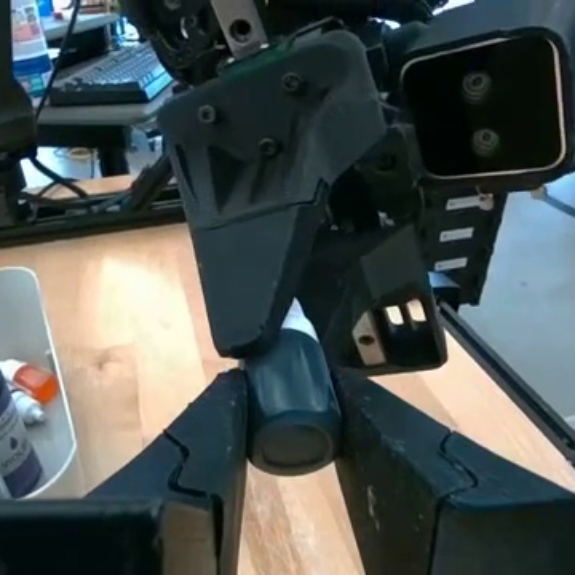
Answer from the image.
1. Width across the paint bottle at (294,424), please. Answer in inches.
0.6 inches
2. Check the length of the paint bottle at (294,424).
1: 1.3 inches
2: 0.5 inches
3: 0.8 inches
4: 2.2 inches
1
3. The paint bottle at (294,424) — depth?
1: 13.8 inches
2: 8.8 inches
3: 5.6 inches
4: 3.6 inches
4
